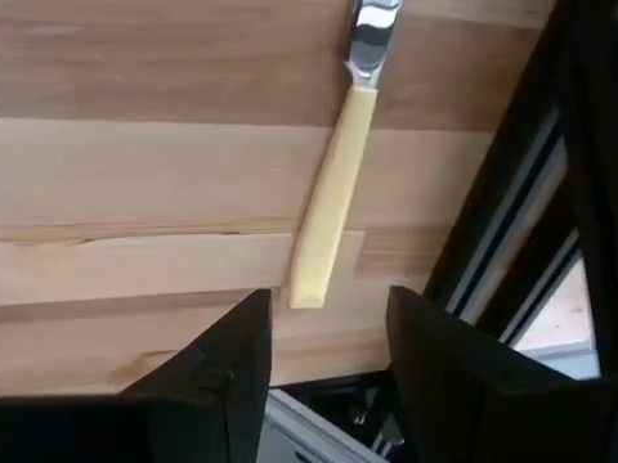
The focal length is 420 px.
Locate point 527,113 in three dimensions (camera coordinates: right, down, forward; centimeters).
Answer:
(9.0, -4.9, 17.9)

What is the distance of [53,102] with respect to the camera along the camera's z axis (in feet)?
0.435

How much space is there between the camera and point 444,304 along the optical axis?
0.243 meters

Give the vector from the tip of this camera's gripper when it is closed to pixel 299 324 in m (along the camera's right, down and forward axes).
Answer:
(-0.011, 0.035, 0.135)

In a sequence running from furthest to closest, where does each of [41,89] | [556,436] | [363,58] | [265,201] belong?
[265,201], [363,58], [41,89], [556,436]

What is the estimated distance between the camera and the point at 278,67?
0.146 m

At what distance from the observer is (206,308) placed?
21.4 centimetres

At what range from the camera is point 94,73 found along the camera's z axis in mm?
131

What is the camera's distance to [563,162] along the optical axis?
0.627ft

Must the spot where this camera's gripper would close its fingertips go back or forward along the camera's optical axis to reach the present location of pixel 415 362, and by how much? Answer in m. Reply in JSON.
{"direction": "back", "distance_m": 0.024}

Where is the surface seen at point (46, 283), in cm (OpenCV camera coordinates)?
(-11.6, 2.3, 17.7)

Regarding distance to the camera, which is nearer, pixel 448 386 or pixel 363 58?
pixel 448 386

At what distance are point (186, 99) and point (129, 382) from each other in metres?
0.175

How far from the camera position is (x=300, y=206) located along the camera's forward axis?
18.8 centimetres

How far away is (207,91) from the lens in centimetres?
14.5

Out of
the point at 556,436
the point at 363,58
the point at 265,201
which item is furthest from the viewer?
the point at 265,201

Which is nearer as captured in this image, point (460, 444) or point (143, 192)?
point (460, 444)

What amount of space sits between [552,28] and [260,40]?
0.365 feet

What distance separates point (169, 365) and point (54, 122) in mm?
112

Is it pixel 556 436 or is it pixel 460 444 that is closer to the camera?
pixel 556 436

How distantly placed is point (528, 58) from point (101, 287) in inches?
8.13

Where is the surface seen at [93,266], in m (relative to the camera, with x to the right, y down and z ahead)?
(-0.095, 0.016, 0.179)

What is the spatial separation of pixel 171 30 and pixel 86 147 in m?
0.052

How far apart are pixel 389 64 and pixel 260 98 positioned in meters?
0.049

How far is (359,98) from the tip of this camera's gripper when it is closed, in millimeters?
87

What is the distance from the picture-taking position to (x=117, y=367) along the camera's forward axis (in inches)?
8.92

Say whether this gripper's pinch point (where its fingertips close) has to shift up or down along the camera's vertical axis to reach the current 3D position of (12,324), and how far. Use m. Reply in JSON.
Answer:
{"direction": "down", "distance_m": 0.025}
